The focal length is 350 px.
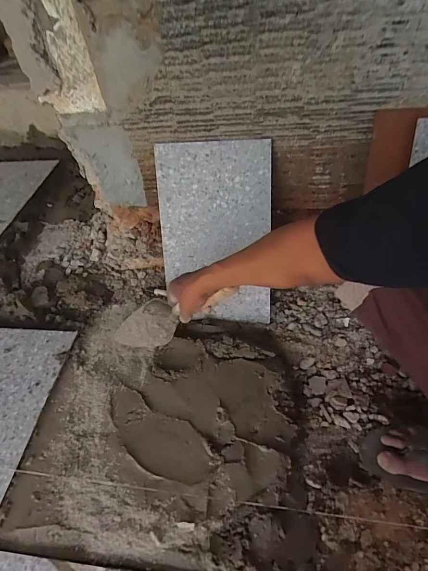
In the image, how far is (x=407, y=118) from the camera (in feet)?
1.991

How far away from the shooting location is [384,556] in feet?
1.739

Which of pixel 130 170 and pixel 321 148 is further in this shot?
pixel 130 170

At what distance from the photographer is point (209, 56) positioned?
1.955ft

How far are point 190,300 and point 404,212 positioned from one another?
349 millimetres

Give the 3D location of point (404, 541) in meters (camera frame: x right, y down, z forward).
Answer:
(0.291, 0.390, 0.536)

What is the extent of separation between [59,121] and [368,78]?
0.604 m

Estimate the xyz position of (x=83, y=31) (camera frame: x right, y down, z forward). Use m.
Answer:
(-0.228, -0.445, 0.616)

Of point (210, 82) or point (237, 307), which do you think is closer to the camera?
point (210, 82)

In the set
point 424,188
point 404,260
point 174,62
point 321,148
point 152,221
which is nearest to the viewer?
point 424,188

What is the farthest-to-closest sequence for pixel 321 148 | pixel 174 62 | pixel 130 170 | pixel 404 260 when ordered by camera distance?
pixel 130 170 > pixel 321 148 > pixel 174 62 > pixel 404 260

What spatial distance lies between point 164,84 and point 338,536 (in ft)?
2.674

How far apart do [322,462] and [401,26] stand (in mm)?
707

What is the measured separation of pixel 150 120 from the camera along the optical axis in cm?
69.0

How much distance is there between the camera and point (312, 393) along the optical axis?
27.96 inches

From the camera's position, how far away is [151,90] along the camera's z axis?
2.149 ft

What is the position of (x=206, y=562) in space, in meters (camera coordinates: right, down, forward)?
(-0.011, 0.399, 0.506)

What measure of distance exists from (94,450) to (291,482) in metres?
0.348

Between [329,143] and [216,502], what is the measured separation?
65.8cm

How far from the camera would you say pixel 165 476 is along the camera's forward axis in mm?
591

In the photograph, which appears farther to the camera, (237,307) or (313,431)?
(237,307)

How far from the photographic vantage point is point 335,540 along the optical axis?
54.3 centimetres

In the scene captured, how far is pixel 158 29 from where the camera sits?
0.592 meters
